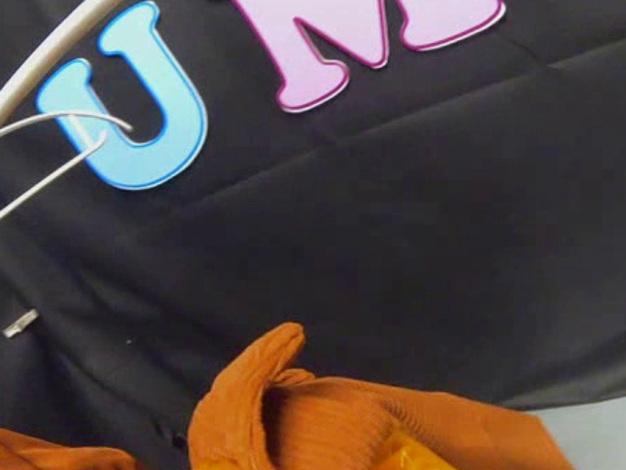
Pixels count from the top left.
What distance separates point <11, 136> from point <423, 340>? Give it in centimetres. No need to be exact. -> approx. 93 centimetres
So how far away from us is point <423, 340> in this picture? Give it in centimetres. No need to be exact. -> approx. 79 centimetres
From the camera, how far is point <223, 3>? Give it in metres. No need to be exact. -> approx. 0.54 metres
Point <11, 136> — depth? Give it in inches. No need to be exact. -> approx. 28 inches
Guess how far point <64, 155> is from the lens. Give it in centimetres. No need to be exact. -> approx. 72 centimetres
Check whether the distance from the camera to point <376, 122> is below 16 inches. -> nope
